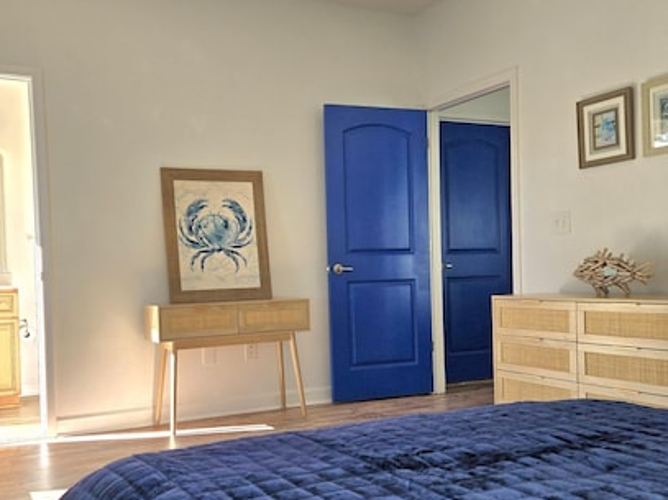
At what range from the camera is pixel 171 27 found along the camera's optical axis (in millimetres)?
4478

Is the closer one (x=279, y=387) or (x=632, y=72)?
(x=632, y=72)

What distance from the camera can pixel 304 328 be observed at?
444 centimetres

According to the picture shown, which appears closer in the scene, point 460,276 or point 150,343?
point 150,343

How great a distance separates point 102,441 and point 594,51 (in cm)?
354

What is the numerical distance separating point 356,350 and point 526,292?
1.24 m

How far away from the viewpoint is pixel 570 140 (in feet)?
13.7

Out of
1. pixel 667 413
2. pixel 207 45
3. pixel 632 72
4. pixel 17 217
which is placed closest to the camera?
pixel 667 413

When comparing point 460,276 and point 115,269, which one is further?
point 460,276

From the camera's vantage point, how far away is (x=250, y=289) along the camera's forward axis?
4562mm

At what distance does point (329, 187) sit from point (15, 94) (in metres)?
2.89

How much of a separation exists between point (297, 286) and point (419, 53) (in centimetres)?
204

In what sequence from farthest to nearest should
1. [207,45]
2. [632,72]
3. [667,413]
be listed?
[207,45] > [632,72] > [667,413]

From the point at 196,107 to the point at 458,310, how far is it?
2672 mm

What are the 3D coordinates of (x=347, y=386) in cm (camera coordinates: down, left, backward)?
(97, -9, -490)

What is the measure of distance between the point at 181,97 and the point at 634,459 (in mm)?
3898

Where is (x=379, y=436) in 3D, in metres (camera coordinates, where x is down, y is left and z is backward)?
(0.36, -0.09, -1.33)

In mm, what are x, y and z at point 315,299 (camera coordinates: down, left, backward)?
(353, 133, -4910)

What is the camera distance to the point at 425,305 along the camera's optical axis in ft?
17.2

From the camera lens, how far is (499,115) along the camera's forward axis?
6015 mm

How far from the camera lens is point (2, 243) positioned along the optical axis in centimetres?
560

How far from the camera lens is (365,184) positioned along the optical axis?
5.05 meters

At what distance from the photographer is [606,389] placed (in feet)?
11.0
